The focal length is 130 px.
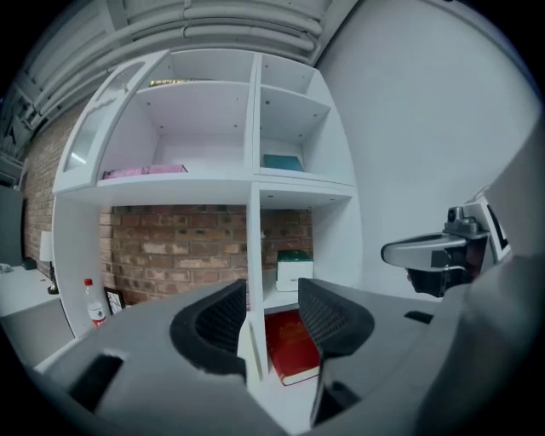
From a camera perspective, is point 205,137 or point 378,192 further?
point 378,192

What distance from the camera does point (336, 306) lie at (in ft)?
0.20

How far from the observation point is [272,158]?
507 mm

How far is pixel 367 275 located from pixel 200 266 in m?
0.84

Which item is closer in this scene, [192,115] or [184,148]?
[192,115]

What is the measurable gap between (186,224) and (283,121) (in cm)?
57.0

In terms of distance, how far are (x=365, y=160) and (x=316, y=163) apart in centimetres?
37.4

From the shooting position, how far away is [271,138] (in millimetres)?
534

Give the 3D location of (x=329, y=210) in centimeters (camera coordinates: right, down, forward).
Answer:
(19.3, -2.2, 41.1)

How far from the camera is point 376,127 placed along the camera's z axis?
487mm

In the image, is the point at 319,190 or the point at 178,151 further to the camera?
the point at 178,151

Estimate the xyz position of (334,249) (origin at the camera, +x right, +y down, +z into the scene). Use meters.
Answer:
(0.202, 0.107, 0.392)

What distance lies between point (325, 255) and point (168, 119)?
0.79m

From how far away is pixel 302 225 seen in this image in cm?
61.0

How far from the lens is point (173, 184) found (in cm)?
23.0

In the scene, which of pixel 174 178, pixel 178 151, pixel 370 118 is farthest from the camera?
pixel 370 118

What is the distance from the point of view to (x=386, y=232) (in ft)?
1.66

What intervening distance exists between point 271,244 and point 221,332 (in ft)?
1.62

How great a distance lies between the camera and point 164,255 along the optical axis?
44.0 centimetres

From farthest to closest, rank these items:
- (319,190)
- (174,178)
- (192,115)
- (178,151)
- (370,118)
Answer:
(370,118), (178,151), (192,115), (319,190), (174,178)

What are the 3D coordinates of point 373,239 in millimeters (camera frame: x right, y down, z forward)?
(532, 118, 574)

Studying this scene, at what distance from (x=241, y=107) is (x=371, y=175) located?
0.69m

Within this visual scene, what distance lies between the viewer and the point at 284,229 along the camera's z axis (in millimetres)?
584
